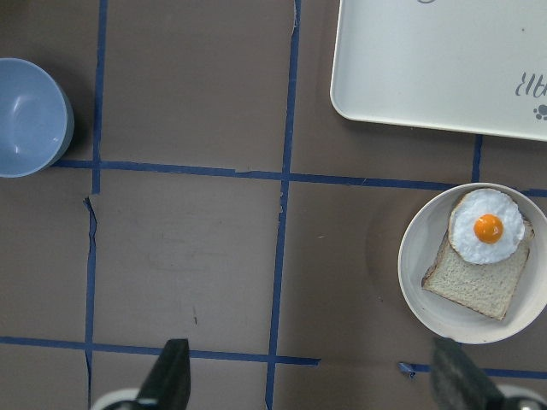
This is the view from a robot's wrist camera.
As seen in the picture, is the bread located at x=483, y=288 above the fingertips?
yes
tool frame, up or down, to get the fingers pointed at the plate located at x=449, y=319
down
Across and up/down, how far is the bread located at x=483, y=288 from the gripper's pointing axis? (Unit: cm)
right: 24.5 cm, down: 7.9 cm
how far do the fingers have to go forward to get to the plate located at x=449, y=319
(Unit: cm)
approx. 33.1 cm
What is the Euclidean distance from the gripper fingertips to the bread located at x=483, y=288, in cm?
approx. 41.4 cm
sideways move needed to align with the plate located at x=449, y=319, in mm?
right: 208 mm
